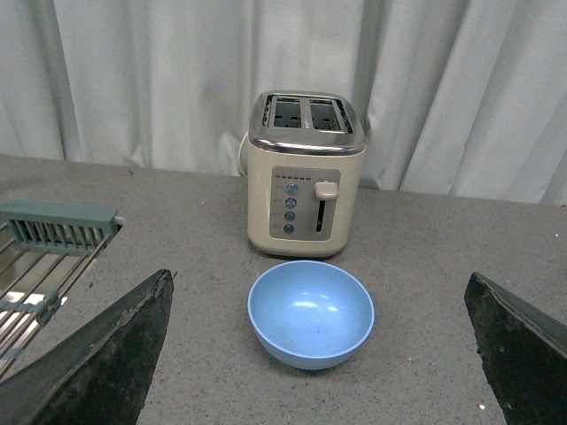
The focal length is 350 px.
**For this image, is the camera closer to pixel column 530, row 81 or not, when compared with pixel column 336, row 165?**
No

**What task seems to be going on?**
Possibly reaching for the bowl

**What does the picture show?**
A cream and silver toaster stands behind a light blue bowl on a grey surface, with a slatted rack at the left, a pale curtain behind, and dark gripper fingers at the edges.

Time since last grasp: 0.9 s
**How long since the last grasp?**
It has been 0.9 s since the last grasp.

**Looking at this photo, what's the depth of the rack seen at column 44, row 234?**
Around 24.2 in.

